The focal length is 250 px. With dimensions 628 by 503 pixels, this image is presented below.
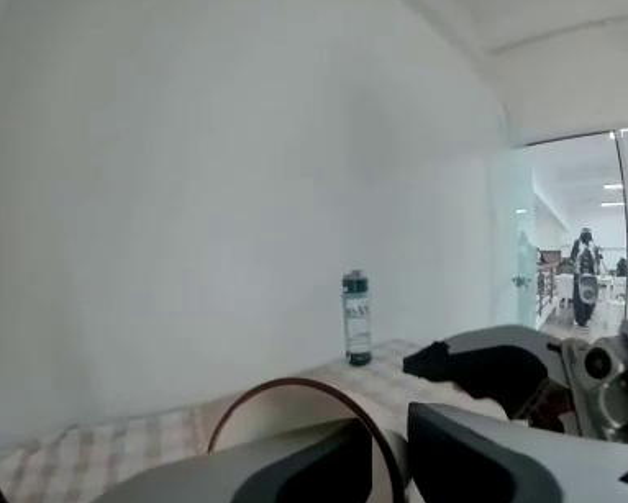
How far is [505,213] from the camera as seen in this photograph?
1.423m

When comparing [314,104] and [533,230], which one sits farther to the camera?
[533,230]

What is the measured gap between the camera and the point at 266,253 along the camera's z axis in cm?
62.9

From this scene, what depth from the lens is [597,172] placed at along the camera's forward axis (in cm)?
181.7

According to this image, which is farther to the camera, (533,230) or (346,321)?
(533,230)

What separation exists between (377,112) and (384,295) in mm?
671

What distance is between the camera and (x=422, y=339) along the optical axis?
89.2 cm

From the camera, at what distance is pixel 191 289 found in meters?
0.541

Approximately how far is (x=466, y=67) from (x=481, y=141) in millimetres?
580

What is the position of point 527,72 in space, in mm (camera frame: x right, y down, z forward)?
(1765, -1768, 1487)

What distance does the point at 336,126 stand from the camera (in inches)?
29.69

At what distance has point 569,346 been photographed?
3.74 inches

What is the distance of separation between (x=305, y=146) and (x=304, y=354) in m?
0.574

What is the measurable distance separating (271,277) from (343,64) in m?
0.753

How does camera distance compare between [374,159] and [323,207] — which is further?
[374,159]

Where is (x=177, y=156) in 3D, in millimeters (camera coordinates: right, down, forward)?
(-307, -210, 543)

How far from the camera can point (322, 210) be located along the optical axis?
0.712m

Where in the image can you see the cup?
(263, 415)
